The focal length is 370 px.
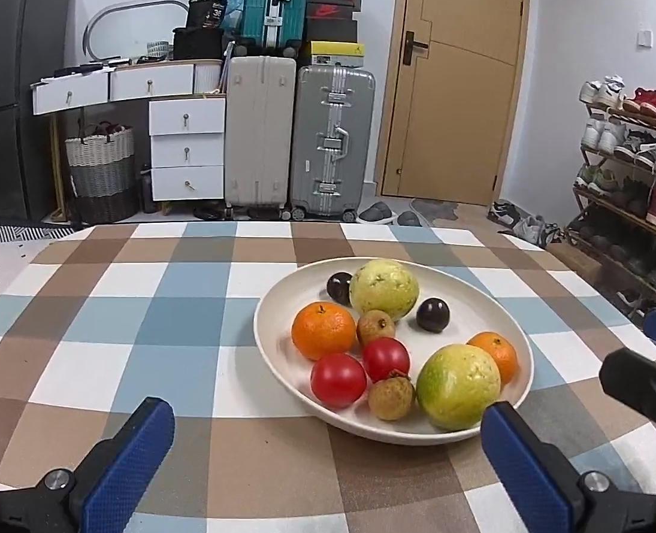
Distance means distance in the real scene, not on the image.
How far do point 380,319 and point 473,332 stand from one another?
0.320ft

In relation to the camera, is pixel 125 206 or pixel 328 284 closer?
pixel 328 284

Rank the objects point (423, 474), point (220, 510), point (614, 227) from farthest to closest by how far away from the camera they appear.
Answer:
point (614, 227), point (423, 474), point (220, 510)

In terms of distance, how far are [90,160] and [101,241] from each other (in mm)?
1527

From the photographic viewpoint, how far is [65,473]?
58 mm

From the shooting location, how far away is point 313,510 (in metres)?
0.147

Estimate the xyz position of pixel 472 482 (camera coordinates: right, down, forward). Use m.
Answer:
(0.080, 0.116, 0.165)

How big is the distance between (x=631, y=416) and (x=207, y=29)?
1969 mm

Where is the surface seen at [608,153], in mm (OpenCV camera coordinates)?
(1310, -565, 1299)

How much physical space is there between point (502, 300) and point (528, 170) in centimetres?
263.0

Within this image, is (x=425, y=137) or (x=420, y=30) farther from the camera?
(x=425, y=137)

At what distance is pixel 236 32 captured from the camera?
156.7 cm

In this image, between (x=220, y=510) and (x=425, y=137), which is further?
(x=425, y=137)

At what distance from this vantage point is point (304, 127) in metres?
1.692

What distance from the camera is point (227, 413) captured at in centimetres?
19.7

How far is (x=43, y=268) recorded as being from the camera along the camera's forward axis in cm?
31.7

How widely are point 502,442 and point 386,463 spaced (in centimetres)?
10.6

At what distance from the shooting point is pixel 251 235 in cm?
43.1

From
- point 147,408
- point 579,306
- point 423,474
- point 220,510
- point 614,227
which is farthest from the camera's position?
point 614,227

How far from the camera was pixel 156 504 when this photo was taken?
0.136 meters

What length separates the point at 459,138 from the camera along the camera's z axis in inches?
98.97

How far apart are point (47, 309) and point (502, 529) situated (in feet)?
1.231

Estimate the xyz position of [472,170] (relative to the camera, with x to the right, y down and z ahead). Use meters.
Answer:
(1.114, -0.761, 2.647)
